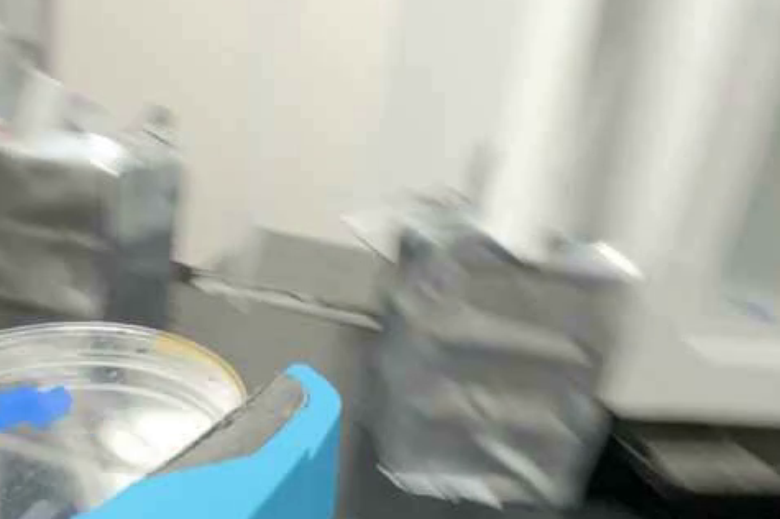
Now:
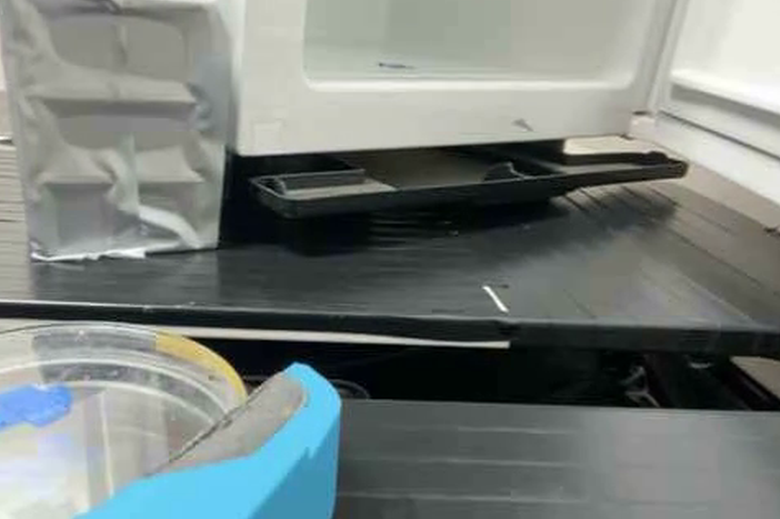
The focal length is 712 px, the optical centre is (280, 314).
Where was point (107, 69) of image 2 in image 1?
[506, 320]
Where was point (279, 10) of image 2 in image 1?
[684, 278]
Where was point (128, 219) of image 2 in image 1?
[483, 455]
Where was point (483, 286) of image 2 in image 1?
out of view
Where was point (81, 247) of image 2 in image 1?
[430, 473]
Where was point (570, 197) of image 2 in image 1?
out of view
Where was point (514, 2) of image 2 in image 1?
out of view
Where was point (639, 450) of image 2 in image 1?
out of view
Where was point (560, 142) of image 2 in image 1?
out of view
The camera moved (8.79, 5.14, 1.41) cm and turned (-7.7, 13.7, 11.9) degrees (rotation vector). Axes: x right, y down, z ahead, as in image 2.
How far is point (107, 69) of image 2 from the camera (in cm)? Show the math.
Match in image 1: (506, 320)
Lens distortion: small
With the camera's turn undone = (506, 320) rotated by (7.7, -13.7, -11.9) degrees = (318, 198)
Parallax in x = 318 - 107 = 211 px
Pixels from centre = 318 - 280 = 38 px
Depth = (focal length · move right - pixels from centre · move ahead) / parallax = (712 · 8.79 - 38 · 1.41) / 211 = (6258.48 - 53.58) / 211 = 6204.9 / 211 = 29.4 cm
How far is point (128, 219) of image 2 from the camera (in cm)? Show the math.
Match in image 1: (483, 455)
Lens distortion: small
With the camera's turn undone = (483, 455) rotated by (7.7, -13.7, -11.9) degrees = (320, 329)
Parallax in x = 320 - 128 = 192 px
Pixels from centre = 320 - 280 = 40 px
Depth = (focal length · move right - pixels from centre · move ahead) / parallax = (712 · 8.79 - 40 · 1.41) / 192 = (6258.48 - 56.4) / 192 = 6202.08 / 192 = 32.3 cm
